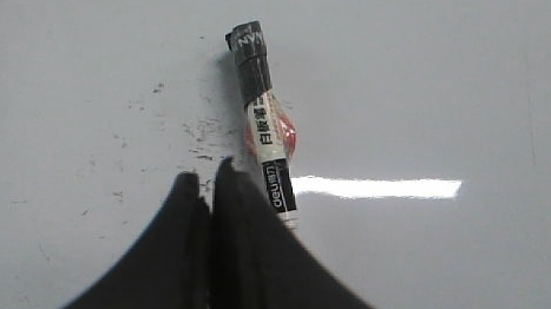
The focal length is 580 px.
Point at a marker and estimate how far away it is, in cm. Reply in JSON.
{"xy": [271, 131], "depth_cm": 31.7}
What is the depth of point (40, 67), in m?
0.352
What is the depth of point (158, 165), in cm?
33.9
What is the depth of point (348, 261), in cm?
32.6
